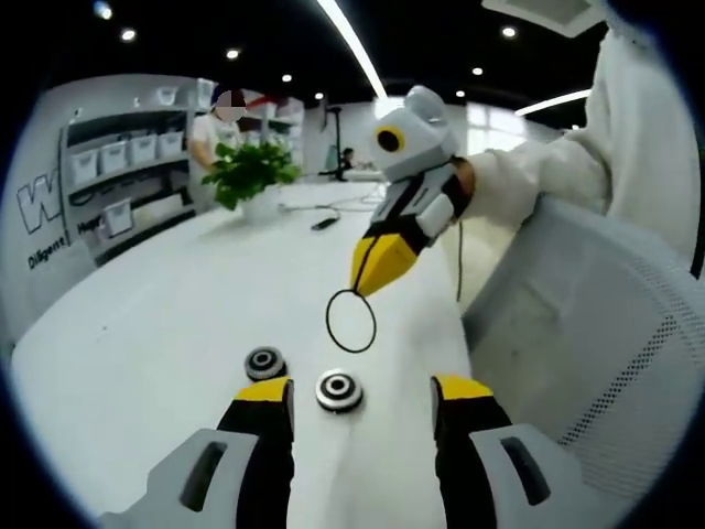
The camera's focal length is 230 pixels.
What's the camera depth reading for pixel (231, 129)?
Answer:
Around 125 cm.
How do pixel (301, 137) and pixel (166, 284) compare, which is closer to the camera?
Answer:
Pixel (166, 284) sits closer.
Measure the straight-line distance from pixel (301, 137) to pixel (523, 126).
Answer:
Approximately 505 cm.
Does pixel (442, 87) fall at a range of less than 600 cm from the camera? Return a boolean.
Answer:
True
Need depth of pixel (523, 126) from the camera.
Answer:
Roughly 363 cm.
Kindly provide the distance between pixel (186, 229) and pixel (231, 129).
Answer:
roughly 95 cm
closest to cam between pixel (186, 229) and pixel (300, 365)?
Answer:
That would be pixel (300, 365).
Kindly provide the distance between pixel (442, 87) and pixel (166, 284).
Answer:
Straight line: 532 cm.
